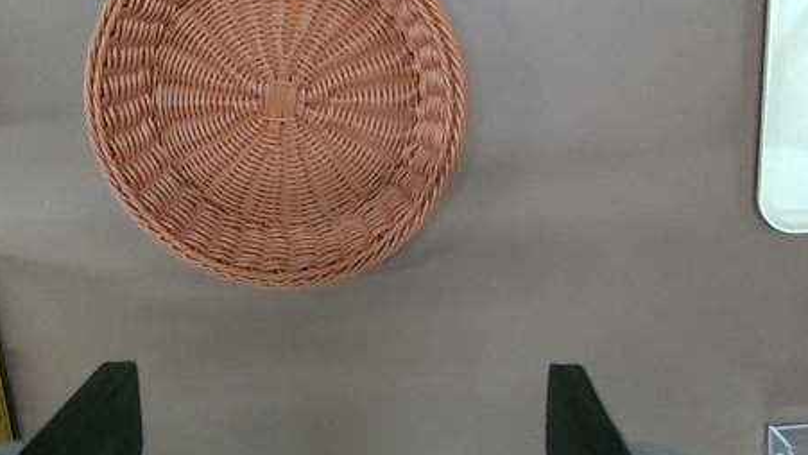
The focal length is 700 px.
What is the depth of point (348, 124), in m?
0.57
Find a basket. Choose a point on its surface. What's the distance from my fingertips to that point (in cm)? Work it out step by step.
Where the fingertips would meet: pixel (349, 375), depth ≈ 16.3 cm
Basket: pixel (278, 88), depth ≈ 56.5 cm
Ahead = object depth - fingertip depth = 56.5 - 16.3 = 40.2 cm
Right of the fingertips ≈ -8.7 cm
Down from the fingertips ≈ -10.4 cm
Total distance = sqrt(ahead^2 + right^2 + down^2) = sqrt(40.2^2 + (-8.7)^2 + (-10.4)^2) = 42.4 cm
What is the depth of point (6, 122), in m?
0.59
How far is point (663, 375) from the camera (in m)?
0.63
